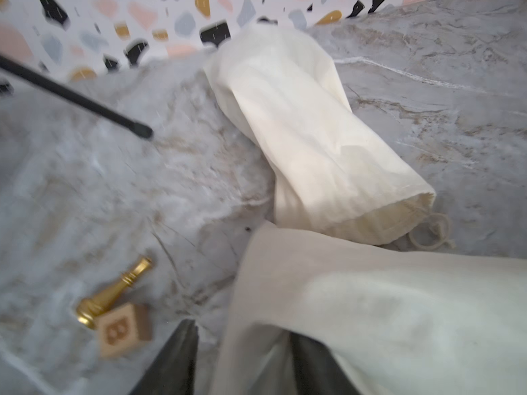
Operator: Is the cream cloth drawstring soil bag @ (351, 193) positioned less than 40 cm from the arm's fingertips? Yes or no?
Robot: Yes
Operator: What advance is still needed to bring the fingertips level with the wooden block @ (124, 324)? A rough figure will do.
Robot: 6 cm
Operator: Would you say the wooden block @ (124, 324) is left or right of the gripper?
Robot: Left
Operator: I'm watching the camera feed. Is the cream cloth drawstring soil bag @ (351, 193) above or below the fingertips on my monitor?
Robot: Above
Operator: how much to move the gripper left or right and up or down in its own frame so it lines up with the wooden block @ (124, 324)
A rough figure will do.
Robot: Left: 10 cm; down: 8 cm
